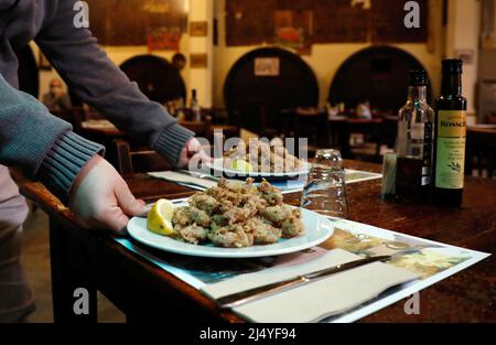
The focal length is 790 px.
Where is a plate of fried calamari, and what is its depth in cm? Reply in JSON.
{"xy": [232, 223], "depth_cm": 98.7}
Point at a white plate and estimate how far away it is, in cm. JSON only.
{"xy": [276, 249], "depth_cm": 93.5}
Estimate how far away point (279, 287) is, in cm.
87.3
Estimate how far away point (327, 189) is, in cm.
127.8
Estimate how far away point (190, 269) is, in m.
0.94
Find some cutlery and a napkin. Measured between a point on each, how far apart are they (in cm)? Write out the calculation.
Cutlery: at (302, 280), depth ≈ 89.3 cm
Napkin: at (314, 291), depth ≈ 86.7 cm
Offset in the image plane ≈ 1.4 cm
Depth offset = 89.3 − 86.7 = 2.6 cm
Total distance = √(offset in the image plane² + depth offset²) = √(1.4² + 2.6²) = 3.0 cm
